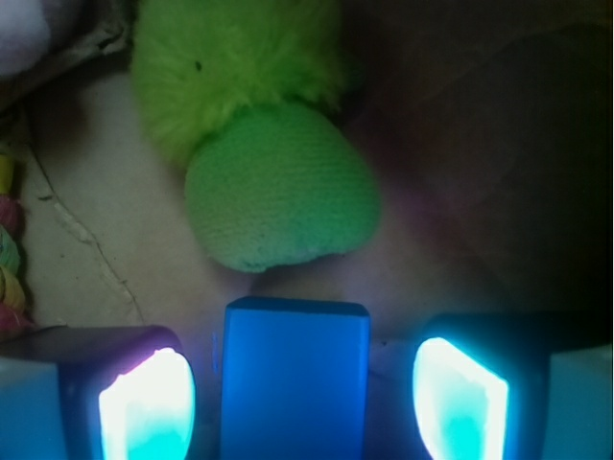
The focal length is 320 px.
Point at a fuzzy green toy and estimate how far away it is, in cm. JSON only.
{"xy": [235, 77], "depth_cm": 6.1}
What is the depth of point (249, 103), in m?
0.06
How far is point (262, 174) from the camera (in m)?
0.06
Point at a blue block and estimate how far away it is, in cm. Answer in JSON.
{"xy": [295, 354], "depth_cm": 6.8}
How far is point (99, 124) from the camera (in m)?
0.09
